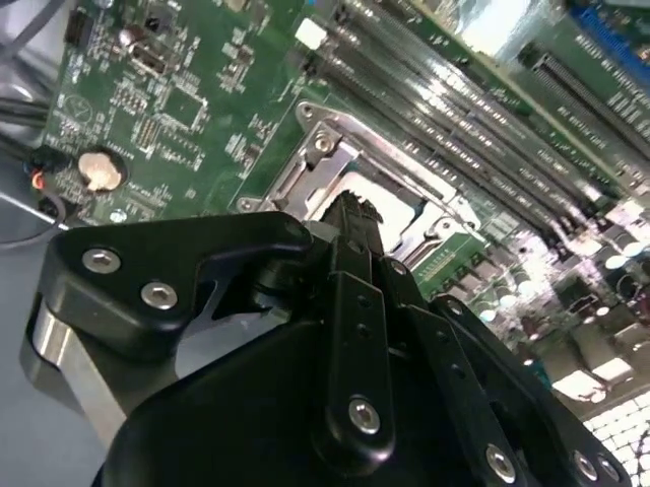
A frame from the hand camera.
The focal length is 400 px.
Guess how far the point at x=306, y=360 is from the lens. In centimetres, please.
7.7 centimetres
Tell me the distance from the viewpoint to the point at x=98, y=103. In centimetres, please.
17.5 centimetres
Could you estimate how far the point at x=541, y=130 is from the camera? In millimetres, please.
165 millimetres
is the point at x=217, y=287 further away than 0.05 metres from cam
Yes
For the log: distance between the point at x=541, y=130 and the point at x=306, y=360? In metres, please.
0.145 metres
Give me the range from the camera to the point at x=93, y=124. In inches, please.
7.1 inches
